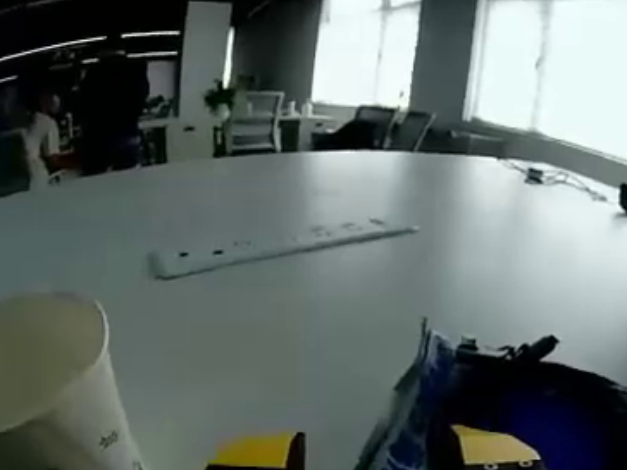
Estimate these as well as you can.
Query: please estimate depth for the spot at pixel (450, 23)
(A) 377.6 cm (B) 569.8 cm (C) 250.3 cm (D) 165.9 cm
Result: C
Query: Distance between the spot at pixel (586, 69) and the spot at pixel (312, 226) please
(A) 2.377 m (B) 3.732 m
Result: A
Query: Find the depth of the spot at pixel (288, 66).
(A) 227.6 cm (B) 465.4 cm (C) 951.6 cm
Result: B
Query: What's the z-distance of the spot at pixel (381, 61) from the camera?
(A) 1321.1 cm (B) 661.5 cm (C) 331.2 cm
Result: C
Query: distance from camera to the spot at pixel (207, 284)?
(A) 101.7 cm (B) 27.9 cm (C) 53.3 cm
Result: B
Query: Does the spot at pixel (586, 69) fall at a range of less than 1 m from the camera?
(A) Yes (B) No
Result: B
